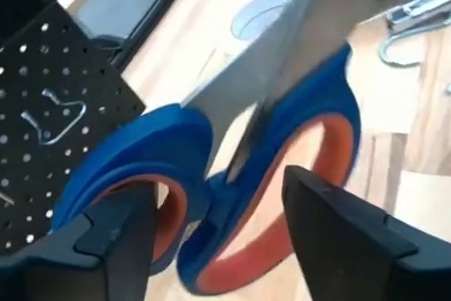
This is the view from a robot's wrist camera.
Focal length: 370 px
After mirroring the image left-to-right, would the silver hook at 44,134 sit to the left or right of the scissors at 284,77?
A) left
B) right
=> B) right
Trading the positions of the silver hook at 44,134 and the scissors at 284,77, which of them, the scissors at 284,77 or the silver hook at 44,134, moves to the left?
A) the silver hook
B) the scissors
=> B) the scissors
